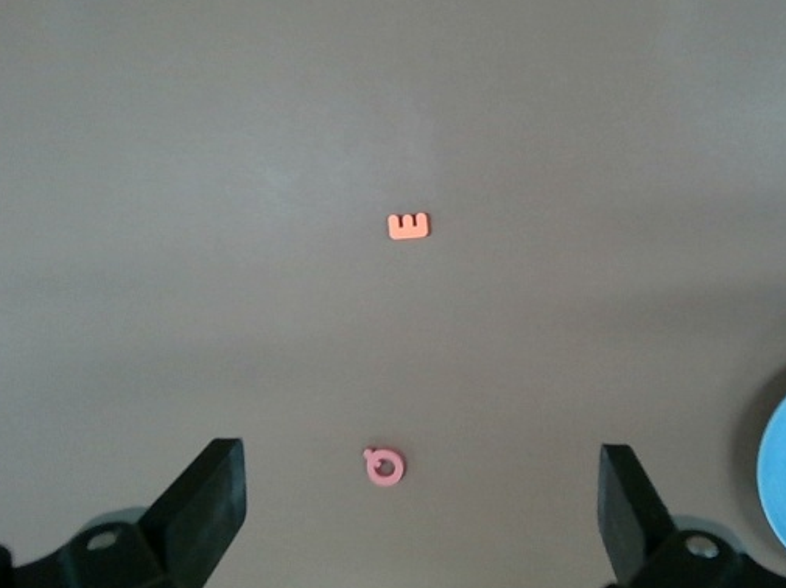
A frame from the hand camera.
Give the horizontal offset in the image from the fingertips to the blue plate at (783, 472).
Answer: right: 27.1 cm
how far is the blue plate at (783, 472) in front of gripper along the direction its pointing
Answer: 30.9 cm
